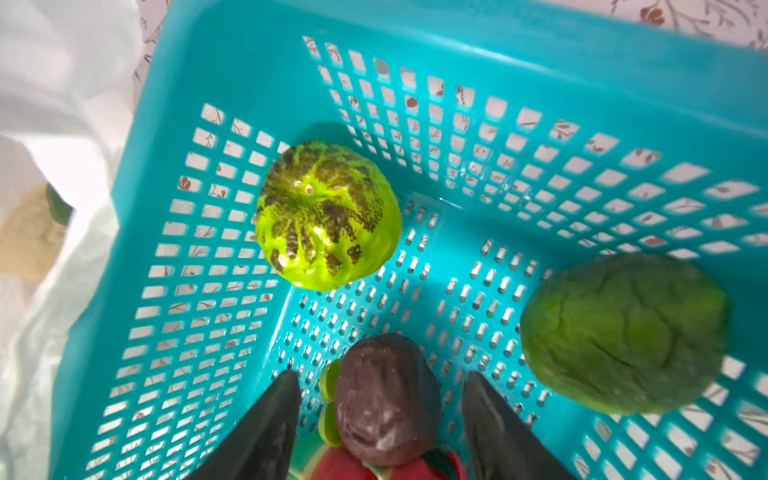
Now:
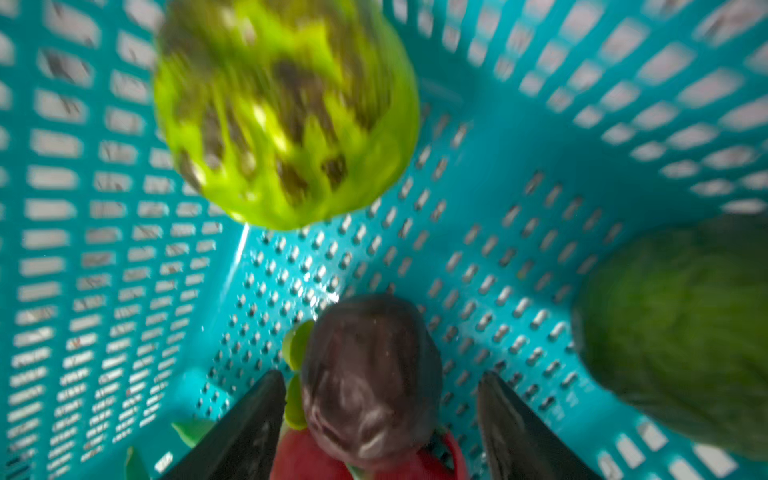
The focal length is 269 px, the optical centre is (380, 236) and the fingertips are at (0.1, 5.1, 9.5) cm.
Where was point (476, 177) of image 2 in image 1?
[452, 248]
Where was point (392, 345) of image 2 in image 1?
[396, 364]
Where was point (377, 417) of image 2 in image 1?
[389, 416]
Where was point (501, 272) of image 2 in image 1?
[476, 312]
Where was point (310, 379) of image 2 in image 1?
[341, 398]
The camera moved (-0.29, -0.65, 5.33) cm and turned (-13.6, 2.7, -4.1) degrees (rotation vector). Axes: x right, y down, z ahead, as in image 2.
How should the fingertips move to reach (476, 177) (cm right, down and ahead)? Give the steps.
In image 1: (452, 248)
Lens distortion: small
Corrected for the turn = (452, 248) rotated by (13.6, -2.7, 4.1) degrees = (441, 189)
Shift in x = 441 - 476 = -35 px
Pixels from centre = 441 - 380 = 61 px
Depth = (focal length * move right - pixels from centre * move ahead) / shift = (269 * (-0.29) - 61 * 5.33) / (-35) = (-78.01 - 325.13) / (-35) = -403.14 / (-35) = 11.5 cm
Right of the camera ~ 4.1 cm
Down from the camera ~ -2.3 cm
Offset = (right, down, depth) - fingertips = (4.1, -2.3, 11.5) - (0.1, 5.1, 9.5) = (4.0, -7.4, 2.0) cm
Between the fingers? no
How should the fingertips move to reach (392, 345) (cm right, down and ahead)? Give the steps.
In image 1: (396, 364)
Lens distortion: small
Corrected for the turn = (396, 364) rotated by (13.6, -2.7, 4.1) degrees = (376, 293)
Shift in y = 293 - 345 = -52 px
Pixels from centre = 293 - 236 = 57 px
Depth = (focal length * move down - pixels from centre * move ahead) / shift = (269 * (-0.65) - 57 * 5.33) / (-52) = (-174.85 - 303.81) / (-52) = -478.66 / (-52) = 9.2 cm
Right of the camera ~ 0.4 cm
Down from the camera ~ 3.5 cm
Offset = (right, down, depth) - fingertips = (0.4, 3.5, 9.2) - (0.1, 5.1, 9.5) = (0.3, -1.6, -0.3) cm
Between the fingers? maybe
